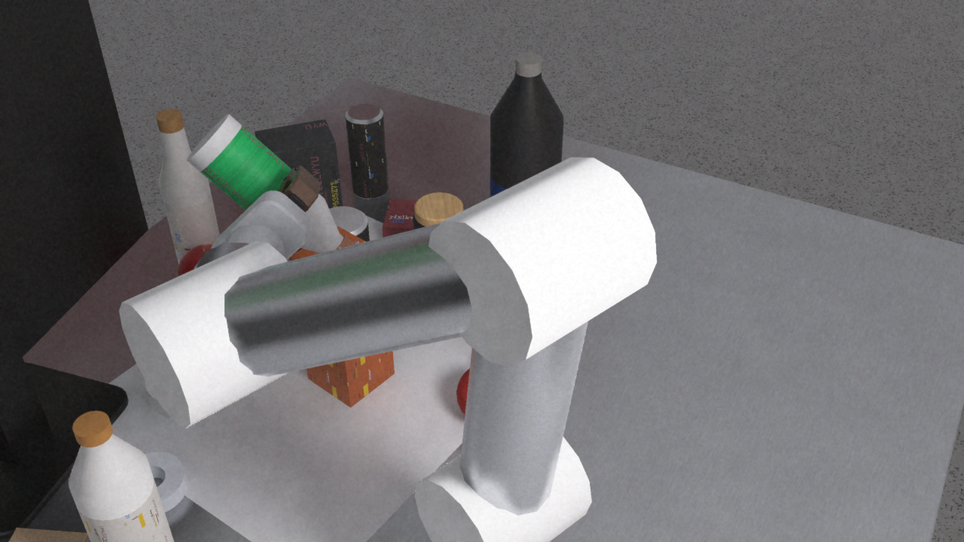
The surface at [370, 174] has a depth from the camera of 1.46 metres.
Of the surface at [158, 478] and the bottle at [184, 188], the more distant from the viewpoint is the bottle at [184, 188].
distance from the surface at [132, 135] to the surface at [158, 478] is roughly 2.23 metres
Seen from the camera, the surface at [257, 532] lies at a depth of 1.03 metres.
